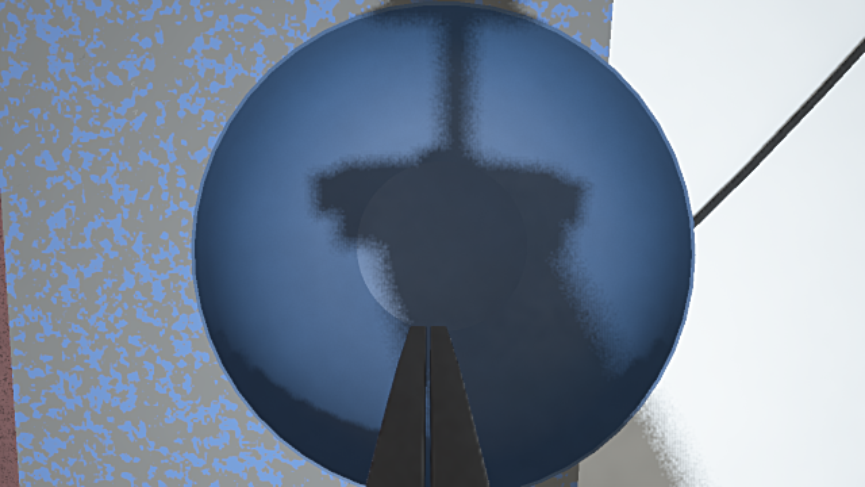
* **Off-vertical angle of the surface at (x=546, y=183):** 62 degrees
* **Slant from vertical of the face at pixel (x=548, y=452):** 8 degrees
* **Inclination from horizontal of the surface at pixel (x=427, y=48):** 59 degrees
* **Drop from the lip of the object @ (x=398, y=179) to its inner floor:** 7 cm
